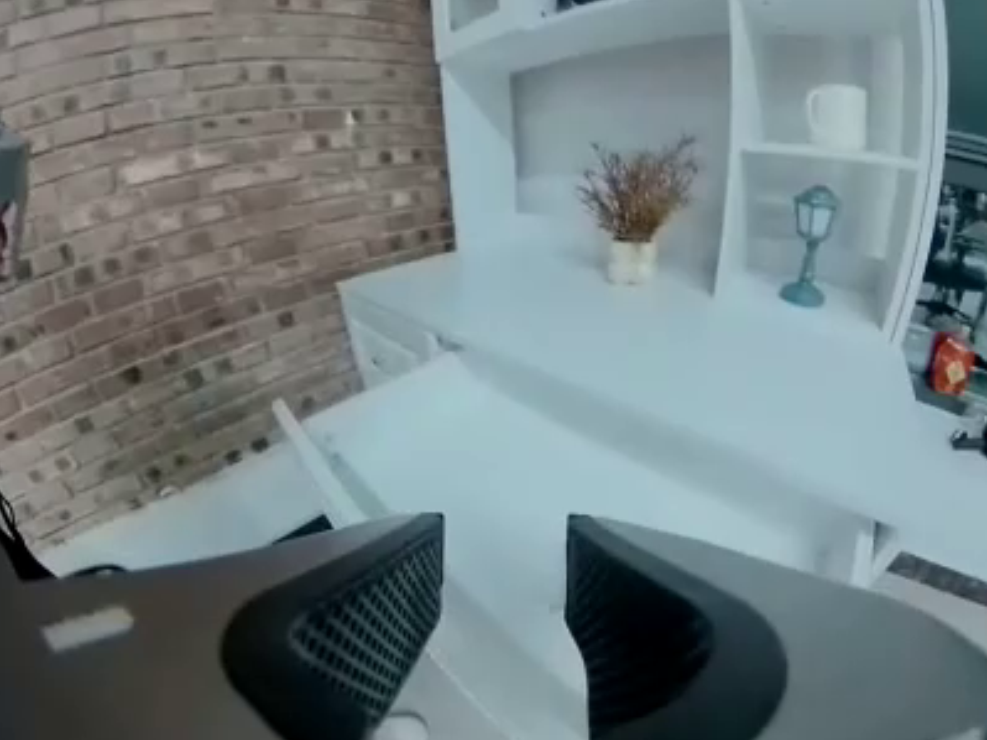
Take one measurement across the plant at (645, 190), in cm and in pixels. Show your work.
Real size ≈ 20.0 cm
Edges: (579, 196), (688, 187)
Apparent size = √((688 - 579)² + (196 - 187)²) = 109 px
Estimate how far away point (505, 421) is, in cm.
53.3
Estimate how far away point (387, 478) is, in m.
0.439
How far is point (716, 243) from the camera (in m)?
0.767
